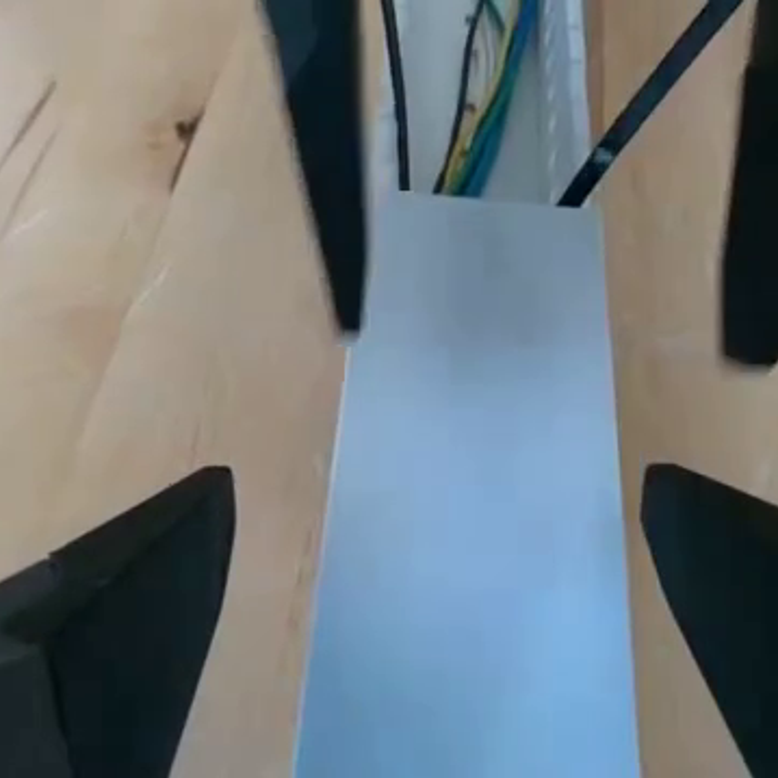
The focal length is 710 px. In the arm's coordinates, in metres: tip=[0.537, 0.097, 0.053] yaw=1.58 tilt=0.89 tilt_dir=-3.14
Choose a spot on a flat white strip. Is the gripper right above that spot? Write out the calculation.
Flat white strip: at (471, 436)
Spot straight below the gripper: (446, 519)
Gap right in the image ≈ 0.005 m
Gap up in the image ≈ 0.014 m
Image right, in the arm's axes = (cos(yaw), sin(yaw)) = (cos(1.58), sin(1.58)) = (-0.009, 1.000)
Image up, in the arm's axes = (-sin(yaw), cos(yaw)) = (-1.000, -0.009)
Move = gap right * image right + gap up * image up = 0.005 * (-0.009, 1.000) + 0.014 * (-1.000, -0.009) = (-0.014, 0.005) m
Goal = tip + move = (0.537, 0.097) + (-0.014, 0.005) = (0.523, 0.102) m
Length of the move = sqrt((-0.014)^2 + 0.005^2) = 0.015 m
Lined up (within 0.02 m)? 0.015 < 0.02, so yes
